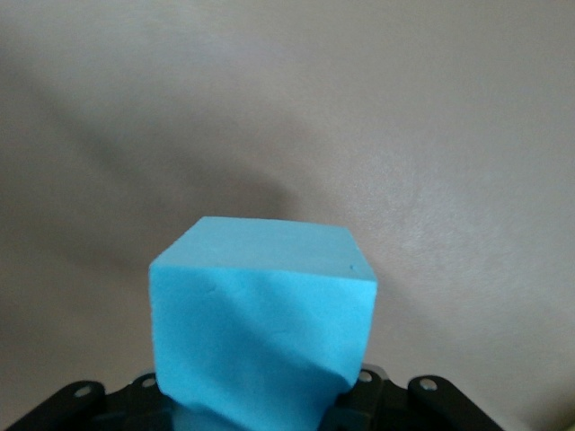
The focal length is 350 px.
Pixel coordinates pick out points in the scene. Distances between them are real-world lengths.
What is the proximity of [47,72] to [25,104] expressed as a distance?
2.4 centimetres

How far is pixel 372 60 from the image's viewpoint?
0.629ft

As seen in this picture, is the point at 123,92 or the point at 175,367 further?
the point at 123,92

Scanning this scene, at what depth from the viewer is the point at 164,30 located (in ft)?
0.64

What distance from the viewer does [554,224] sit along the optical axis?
7.80 inches

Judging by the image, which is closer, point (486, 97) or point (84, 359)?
point (486, 97)

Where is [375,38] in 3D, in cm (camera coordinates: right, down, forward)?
(4.7, -9.8, 19.0)

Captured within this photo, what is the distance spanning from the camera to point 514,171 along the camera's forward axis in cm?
19.5

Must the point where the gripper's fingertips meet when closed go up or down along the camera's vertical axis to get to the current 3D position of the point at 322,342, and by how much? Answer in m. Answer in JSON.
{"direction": "up", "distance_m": 0.025}

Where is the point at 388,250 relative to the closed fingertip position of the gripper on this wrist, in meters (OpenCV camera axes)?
(0.069, -0.040, 0.041)

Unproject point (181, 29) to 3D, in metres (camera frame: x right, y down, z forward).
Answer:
(-0.061, -0.106, 0.195)

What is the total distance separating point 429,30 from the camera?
18.8 centimetres

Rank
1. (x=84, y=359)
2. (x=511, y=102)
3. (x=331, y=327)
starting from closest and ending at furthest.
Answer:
1. (x=331, y=327)
2. (x=511, y=102)
3. (x=84, y=359)

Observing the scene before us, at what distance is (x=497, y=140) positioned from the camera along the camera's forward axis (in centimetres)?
19.4

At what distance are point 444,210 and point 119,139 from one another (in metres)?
0.20

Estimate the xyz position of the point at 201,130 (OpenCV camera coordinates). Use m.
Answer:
(-0.051, -0.050, 0.202)

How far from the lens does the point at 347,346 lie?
0.321ft

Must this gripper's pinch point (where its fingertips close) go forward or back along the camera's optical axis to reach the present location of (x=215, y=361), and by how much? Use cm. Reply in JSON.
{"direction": "back", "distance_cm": 6.5}

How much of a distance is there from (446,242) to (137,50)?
210 millimetres

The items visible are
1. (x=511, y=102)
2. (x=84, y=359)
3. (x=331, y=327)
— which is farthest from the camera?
(x=84, y=359)

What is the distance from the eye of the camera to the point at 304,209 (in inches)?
8.06

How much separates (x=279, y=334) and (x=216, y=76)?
0.510ft

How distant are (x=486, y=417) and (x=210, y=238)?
0.10 meters

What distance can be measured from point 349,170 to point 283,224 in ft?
0.22

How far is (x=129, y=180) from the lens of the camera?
208 millimetres

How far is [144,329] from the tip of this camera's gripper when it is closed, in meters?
0.10

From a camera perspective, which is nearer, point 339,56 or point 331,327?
point 331,327
